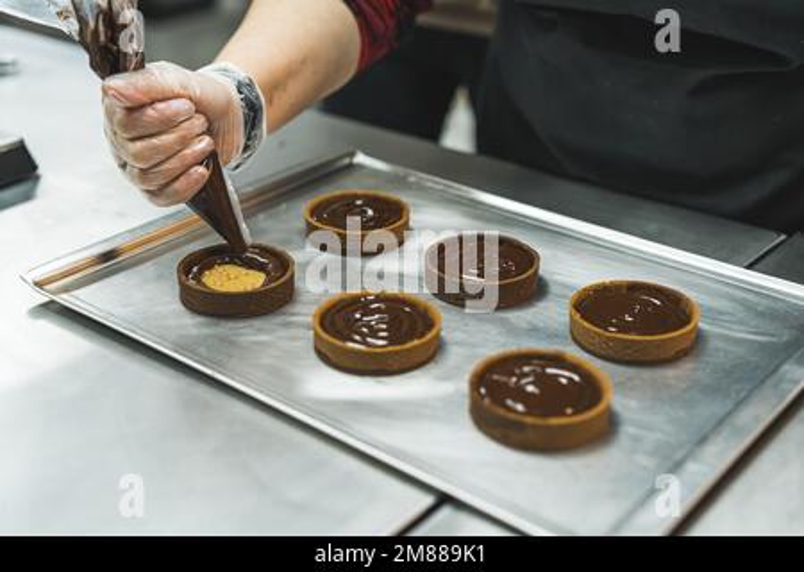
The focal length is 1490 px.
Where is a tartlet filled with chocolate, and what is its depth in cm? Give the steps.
Location: (540, 399)
Opposite edges: (470, 392), (610, 406)
Apparent span = √((610 - 470)² + (406 - 392)²) = 141 px
Physical span ≈ 8.2 cm
Depth = focal length × physical span / apparent span = 1490 × 8.2 / 141 = 86.7 cm
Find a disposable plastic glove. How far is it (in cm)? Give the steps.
Location: (172, 127)
Opposite edges: (106, 118), (243, 136)
Apparent span = √((243 - 106)² + (136 - 118)²) = 138 px
Physical span ≈ 9.3 cm
Depth = focal length × physical span / apparent span = 1490 × 9.3 / 138 = 100.4 cm
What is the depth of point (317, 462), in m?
0.849
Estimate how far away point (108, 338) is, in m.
0.970
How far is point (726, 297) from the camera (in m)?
1.014
